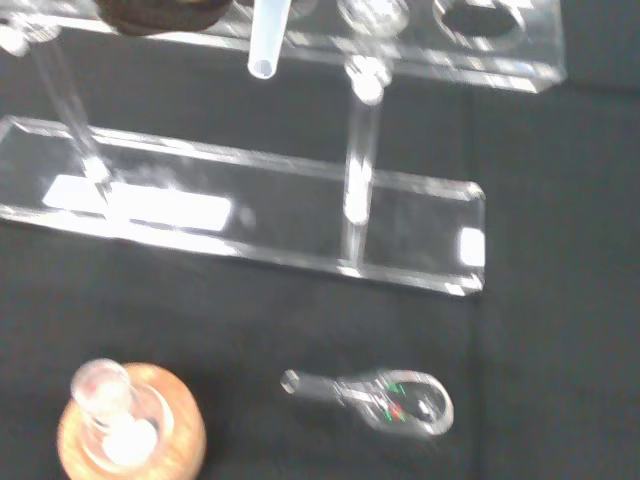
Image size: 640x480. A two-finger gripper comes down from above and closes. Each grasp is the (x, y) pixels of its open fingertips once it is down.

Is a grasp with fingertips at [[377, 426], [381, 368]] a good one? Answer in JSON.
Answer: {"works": true}

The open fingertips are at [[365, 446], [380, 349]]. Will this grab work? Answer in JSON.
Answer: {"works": true}

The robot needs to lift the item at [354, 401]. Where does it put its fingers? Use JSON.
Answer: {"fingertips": [[370, 430], [373, 363]]}

